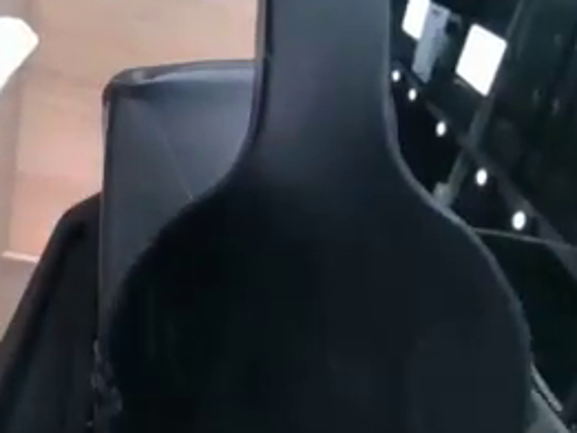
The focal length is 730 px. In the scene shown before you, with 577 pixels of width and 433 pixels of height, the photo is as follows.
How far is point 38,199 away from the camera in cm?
73.5

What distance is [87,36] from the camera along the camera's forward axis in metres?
0.691

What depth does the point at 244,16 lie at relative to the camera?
696mm

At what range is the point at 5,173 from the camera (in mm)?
674
